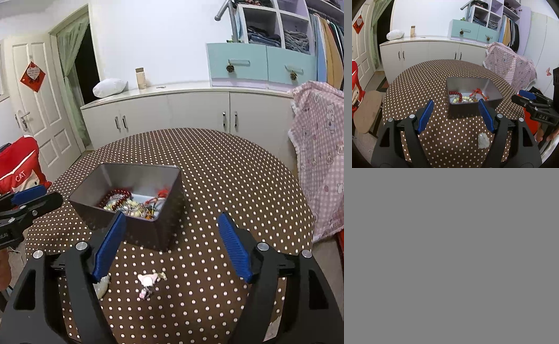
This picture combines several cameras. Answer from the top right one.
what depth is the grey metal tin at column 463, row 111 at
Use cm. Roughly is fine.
about 17 centimetres
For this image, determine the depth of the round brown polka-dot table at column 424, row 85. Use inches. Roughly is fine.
about 11 inches
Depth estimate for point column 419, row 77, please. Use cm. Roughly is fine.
about 30 centimetres
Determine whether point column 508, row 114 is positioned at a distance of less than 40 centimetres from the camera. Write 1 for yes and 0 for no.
1
